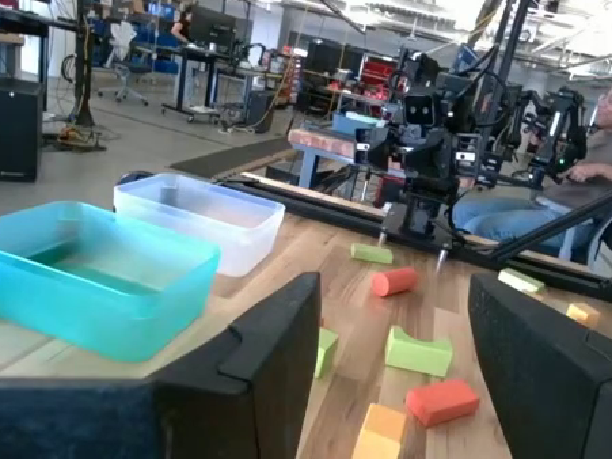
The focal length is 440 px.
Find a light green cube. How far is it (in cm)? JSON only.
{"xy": [418, 356], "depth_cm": 42.4}
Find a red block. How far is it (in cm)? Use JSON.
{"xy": [438, 402], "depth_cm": 37.0}
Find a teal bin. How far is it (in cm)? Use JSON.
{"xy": [92, 291], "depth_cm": 32.6}
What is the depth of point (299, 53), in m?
4.498
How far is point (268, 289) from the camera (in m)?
0.516
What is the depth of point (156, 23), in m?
4.356
